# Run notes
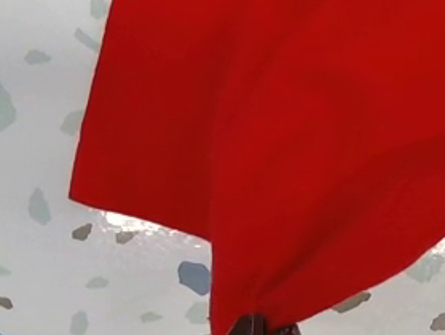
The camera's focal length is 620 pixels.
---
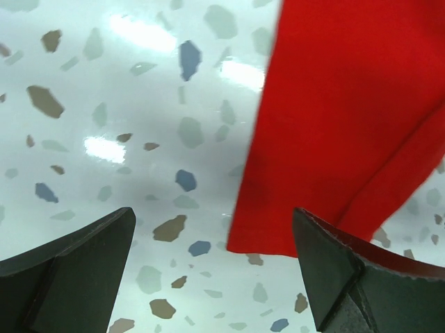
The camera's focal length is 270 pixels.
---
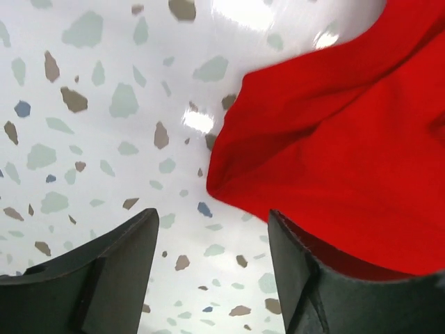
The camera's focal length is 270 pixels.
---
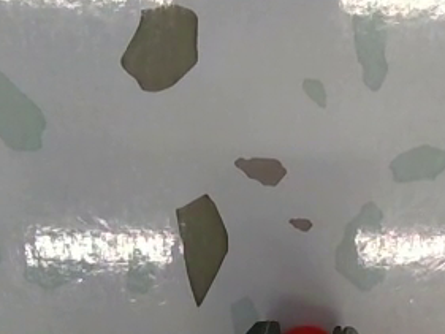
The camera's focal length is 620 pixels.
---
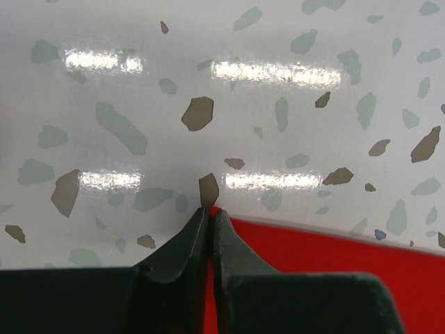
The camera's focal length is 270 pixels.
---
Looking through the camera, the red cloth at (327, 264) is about 18.0 centimetres away.
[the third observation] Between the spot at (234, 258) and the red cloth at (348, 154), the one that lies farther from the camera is the spot at (234, 258).
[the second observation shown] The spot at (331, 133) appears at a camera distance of 17.9 centimetres.
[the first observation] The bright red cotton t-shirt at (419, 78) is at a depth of 18.9 centimetres.
